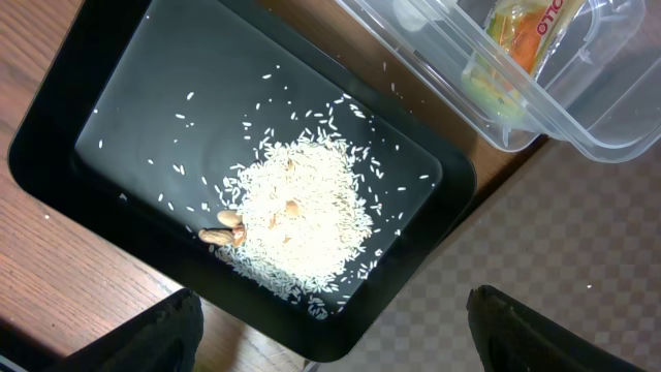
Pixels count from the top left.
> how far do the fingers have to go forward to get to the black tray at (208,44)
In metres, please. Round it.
About 0.19 m.
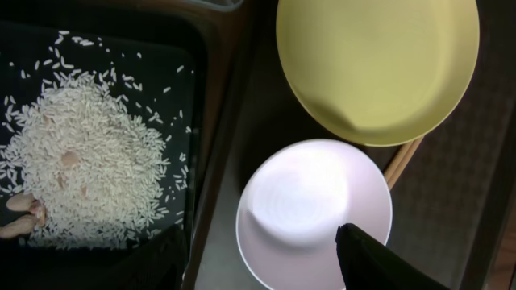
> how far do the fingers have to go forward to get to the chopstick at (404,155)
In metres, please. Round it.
About 0.15 m.
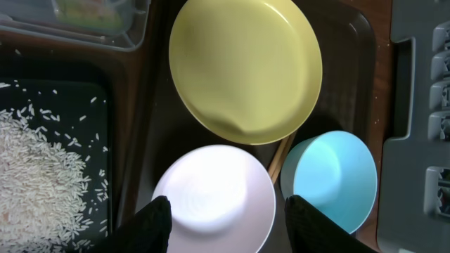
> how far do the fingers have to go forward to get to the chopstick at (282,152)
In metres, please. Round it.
About 0.17 m.
